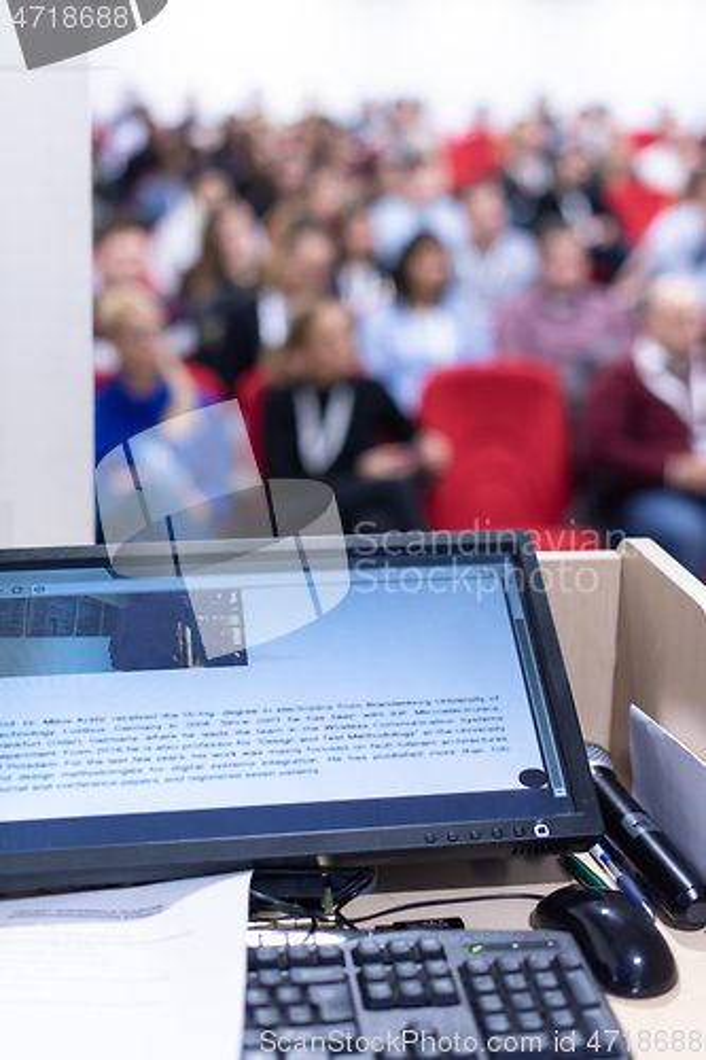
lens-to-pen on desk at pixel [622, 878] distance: 1.035 meters
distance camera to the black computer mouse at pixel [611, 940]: 0.956 meters
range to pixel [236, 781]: 1.009 meters
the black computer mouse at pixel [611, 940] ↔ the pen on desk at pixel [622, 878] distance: 0.085 meters
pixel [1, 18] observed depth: 1.146 meters
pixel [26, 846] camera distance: 0.985 meters
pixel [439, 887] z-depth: 1.042 meters
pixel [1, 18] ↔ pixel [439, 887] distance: 0.792 meters
